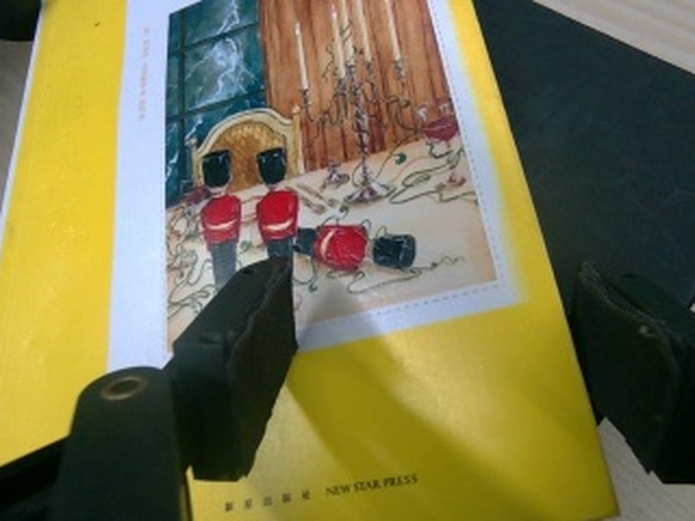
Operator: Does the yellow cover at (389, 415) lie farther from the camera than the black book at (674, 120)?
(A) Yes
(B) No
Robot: (B)
